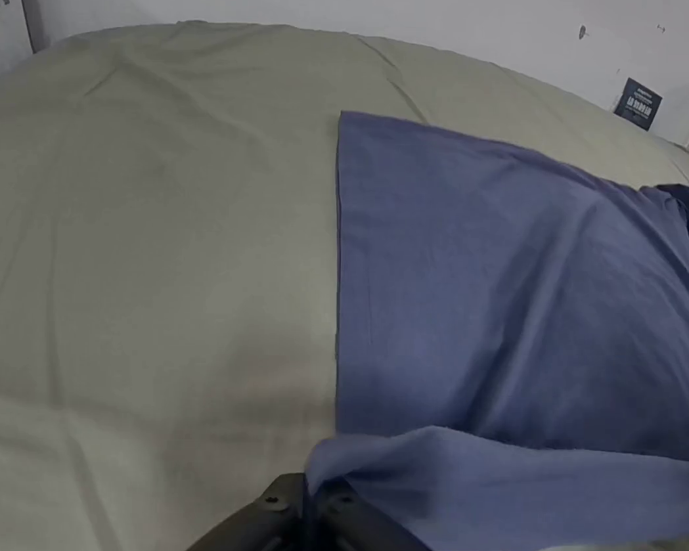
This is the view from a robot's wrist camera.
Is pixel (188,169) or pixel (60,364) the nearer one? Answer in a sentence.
Pixel (60,364) is closer to the camera.
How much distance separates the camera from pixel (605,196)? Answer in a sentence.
I'd say 39.9 cm.
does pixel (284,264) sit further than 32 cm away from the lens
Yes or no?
No.
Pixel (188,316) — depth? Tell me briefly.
About 20.8 cm from the camera.
